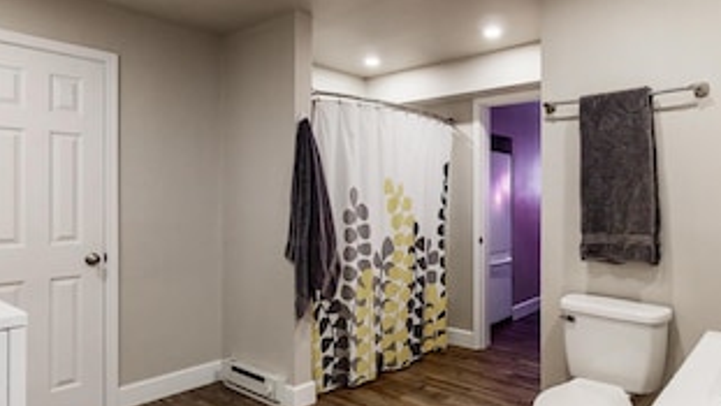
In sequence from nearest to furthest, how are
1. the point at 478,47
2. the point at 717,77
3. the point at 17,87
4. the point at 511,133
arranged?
the point at 717,77 < the point at 17,87 < the point at 478,47 < the point at 511,133

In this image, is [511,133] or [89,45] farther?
[511,133]

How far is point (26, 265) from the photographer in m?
2.84

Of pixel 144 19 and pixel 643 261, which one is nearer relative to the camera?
pixel 643 261

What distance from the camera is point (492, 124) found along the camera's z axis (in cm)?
436

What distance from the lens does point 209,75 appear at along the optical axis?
3.45 metres

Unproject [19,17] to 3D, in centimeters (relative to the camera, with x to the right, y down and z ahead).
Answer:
(-161, -91, 283)

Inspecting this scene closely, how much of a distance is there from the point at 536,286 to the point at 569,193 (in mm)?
3261

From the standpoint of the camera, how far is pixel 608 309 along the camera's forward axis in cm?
190

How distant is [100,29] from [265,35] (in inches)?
33.3

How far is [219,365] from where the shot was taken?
11.4 ft

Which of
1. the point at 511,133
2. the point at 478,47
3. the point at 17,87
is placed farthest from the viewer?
the point at 511,133

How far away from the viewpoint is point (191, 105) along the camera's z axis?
133 inches

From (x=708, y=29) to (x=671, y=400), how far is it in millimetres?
1564

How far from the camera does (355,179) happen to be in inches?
130

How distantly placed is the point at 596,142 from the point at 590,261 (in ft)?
1.72

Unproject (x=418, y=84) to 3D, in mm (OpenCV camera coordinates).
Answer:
(523, -947, 4054)

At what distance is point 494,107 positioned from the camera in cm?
430

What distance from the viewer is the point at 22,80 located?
2.83 meters

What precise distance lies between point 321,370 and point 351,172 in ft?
4.01

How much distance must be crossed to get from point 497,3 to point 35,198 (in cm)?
259

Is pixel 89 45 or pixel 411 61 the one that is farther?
pixel 411 61

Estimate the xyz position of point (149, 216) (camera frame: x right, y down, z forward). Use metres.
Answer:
(-1.17, 0.09, 3.22)
